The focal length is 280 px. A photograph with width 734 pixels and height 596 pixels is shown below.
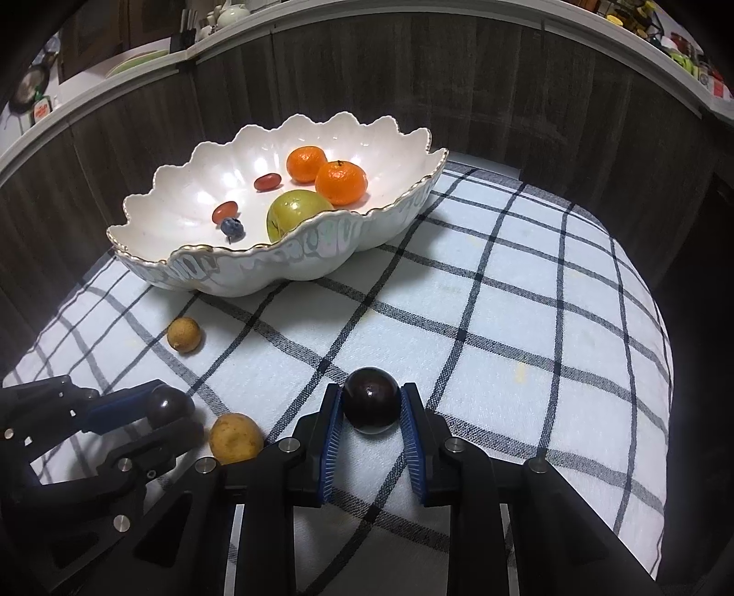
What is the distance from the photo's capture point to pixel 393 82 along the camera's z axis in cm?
42.6

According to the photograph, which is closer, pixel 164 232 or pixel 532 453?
pixel 532 453

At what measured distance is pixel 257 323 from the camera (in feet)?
0.548

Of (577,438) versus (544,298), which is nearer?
(577,438)

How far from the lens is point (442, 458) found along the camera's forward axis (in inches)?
2.99

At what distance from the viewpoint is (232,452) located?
0.099 metres

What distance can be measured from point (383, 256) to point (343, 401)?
0.122m

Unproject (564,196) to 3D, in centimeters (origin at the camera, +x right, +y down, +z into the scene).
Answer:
(39.4, -24.2, 43.7)

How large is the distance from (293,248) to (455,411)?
10.8 cm

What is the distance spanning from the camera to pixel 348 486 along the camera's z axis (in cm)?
10.7

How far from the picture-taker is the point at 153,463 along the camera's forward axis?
3.15 inches

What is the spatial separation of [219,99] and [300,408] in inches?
37.19

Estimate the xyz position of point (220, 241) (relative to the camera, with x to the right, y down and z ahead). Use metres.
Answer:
(-0.129, -0.065, 0.215)

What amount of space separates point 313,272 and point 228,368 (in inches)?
2.92

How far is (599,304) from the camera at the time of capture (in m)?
0.161

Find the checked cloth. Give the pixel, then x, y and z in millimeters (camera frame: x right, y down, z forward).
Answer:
[527,321], at (100, 3, 160)

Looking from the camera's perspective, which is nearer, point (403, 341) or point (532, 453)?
point (532, 453)

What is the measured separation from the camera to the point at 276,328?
0.538 feet
